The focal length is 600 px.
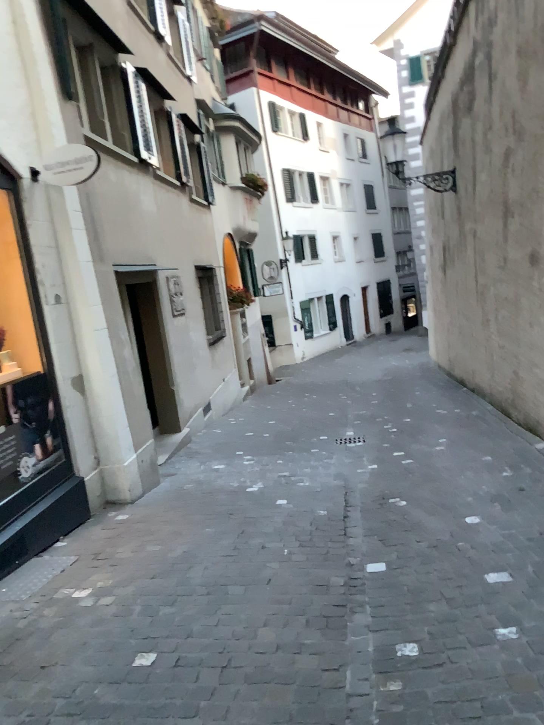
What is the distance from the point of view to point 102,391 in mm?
4977

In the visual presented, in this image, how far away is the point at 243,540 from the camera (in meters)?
3.81

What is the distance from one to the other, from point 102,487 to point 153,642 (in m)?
2.50

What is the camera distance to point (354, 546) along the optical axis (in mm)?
3539

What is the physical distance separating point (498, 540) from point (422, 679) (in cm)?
130

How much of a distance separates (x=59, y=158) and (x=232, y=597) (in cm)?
332

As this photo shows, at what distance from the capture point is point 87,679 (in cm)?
240

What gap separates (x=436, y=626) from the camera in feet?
8.30

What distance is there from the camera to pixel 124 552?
377cm

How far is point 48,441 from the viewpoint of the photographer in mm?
4352

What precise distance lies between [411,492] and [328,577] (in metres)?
1.44

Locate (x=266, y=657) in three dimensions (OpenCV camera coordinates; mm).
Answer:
(-18, 1241, 2465)

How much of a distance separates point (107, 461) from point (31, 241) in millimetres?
1862

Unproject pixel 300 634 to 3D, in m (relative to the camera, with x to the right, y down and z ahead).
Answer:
(0.13, 1.22, 2.62)

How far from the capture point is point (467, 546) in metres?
3.28

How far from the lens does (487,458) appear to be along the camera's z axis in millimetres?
4938

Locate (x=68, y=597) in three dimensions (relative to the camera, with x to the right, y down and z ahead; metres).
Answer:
(-1.07, 1.28, 3.18)

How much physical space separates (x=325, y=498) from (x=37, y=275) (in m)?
2.75
